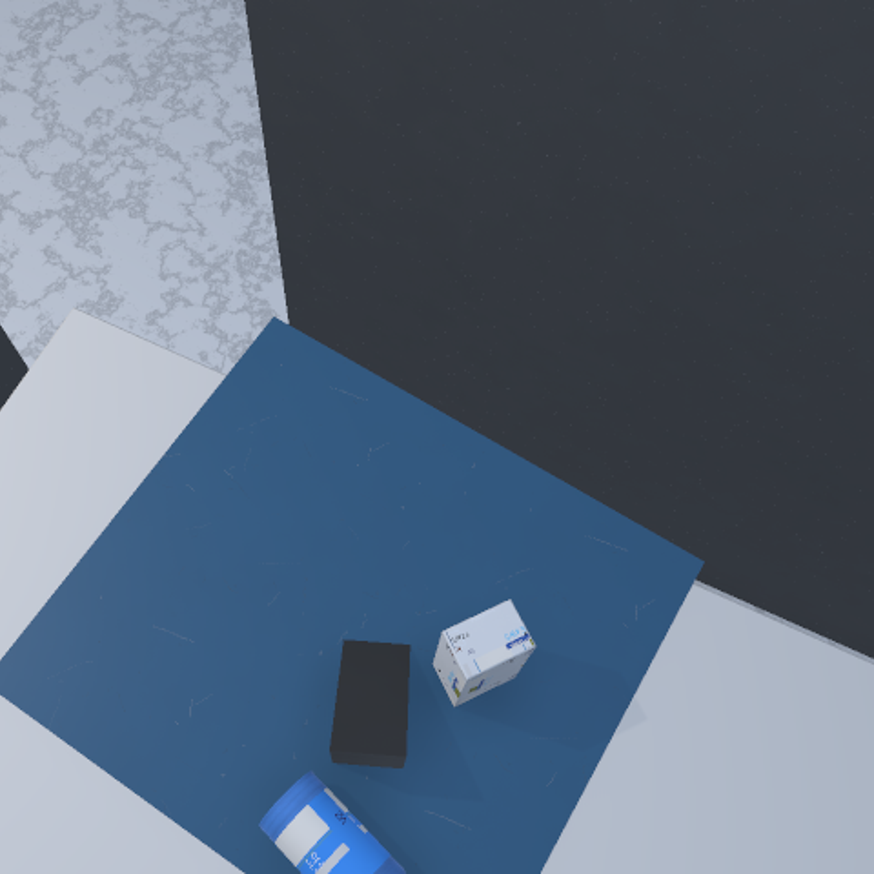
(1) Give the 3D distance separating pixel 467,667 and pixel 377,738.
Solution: approximately 7.8 centimetres
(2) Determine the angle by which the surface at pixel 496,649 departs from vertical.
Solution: approximately 90 deg
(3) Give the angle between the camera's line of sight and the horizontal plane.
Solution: approximately 65 deg
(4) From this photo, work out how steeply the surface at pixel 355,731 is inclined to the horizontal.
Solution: approximately 38 deg
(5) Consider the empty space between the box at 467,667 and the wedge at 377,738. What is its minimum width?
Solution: approximately 1.7 centimetres
